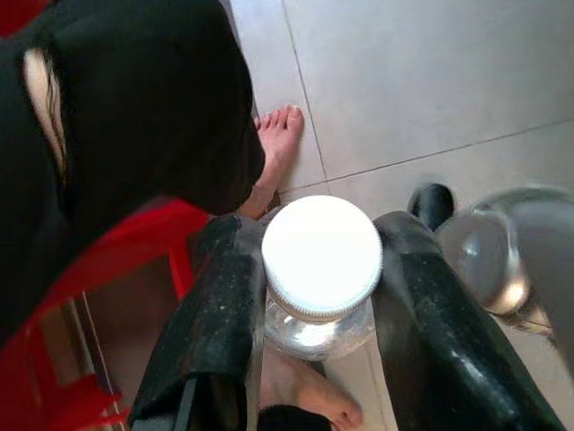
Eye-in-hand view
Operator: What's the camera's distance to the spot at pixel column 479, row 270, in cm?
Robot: approx. 27.5cm
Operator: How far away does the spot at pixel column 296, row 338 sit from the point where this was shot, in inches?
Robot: approx. 4.2in
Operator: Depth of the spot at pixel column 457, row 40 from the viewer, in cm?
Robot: approx. 59.8cm
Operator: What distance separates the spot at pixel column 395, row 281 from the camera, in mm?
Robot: approx. 73mm
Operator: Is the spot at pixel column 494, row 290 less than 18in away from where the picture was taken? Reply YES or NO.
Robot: YES
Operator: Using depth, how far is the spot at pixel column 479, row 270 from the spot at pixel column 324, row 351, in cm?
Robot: approx. 21.1cm
